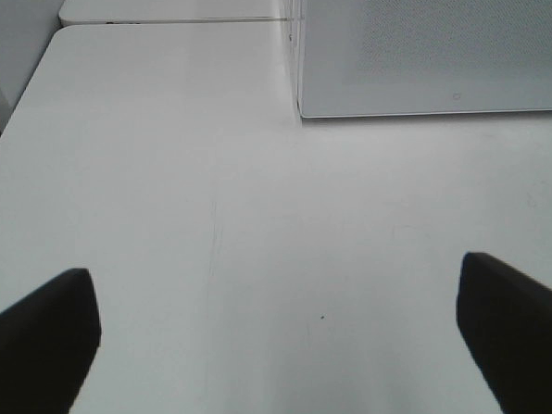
- Can you estimate how far the surface at (220, 100) is from the surface at (436, 82) in cm?
- 25.6 centimetres
- What distance separates the surface at (220, 100) from the camera in cm?
- 56.8 centimetres
- Please give distance of the surface at (278, 148) from the surface at (113, 150). In cm, please.
- 18.6 centimetres
- Measure how far the surface at (122, 49) and the surface at (49, 81) are from each other. In cm, please.
- 10.8 centimetres
- Compare the depth of the surface at (113, 150) and the surface at (49, 81). Which is farther?
- the surface at (49, 81)
- Is the surface at (345, 262) less than 80 centimetres out from the lens? Reply YES or NO.
- YES
